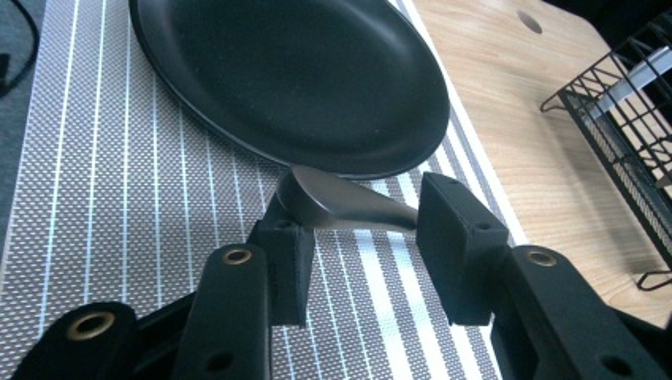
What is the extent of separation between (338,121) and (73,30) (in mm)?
154

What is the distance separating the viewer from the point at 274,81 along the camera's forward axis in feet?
0.717

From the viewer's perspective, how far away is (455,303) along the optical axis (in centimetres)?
8.3

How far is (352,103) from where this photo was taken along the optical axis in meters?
0.239

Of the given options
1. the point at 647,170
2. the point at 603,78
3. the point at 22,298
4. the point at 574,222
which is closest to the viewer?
the point at 22,298

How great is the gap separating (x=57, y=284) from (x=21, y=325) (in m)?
0.016

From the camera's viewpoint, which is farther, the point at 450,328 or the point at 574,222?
the point at 574,222

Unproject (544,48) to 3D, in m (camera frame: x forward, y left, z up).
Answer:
(0.483, -0.295, 0.201)

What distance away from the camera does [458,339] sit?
0.196 metres

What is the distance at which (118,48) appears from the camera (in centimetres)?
19.1

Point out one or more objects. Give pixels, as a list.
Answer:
- knife handle (349, 208)

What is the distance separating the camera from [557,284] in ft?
0.205

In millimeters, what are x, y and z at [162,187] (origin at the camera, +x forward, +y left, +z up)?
(165, 84, 1)

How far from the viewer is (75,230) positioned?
0.463 ft

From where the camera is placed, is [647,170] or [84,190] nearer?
[84,190]

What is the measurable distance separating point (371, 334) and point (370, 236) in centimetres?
5.4

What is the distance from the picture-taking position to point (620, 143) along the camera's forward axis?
1.190ft

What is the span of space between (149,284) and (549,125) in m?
0.401
